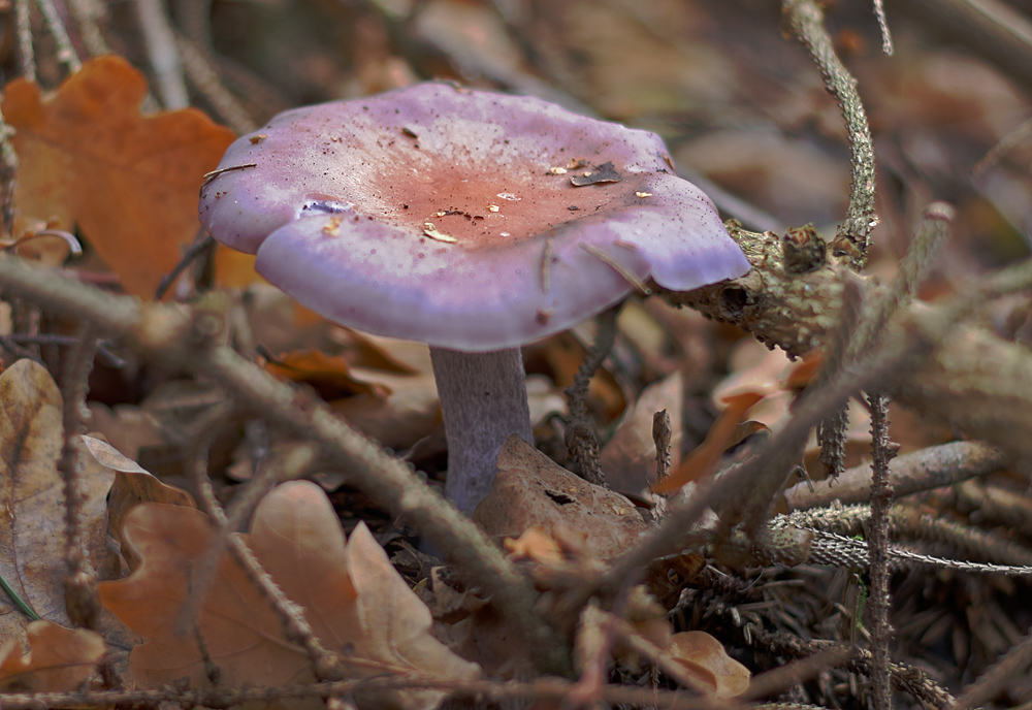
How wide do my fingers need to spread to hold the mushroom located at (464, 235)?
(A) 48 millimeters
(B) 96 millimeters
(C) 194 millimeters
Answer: (B)
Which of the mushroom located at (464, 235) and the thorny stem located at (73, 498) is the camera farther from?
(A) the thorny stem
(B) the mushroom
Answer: (B)
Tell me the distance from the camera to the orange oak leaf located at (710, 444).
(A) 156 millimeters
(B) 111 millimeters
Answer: (A)
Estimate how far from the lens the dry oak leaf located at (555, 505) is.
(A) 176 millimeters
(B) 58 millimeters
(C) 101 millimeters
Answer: (A)
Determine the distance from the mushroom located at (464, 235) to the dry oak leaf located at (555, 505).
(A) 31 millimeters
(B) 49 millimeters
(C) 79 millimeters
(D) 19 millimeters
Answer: (B)
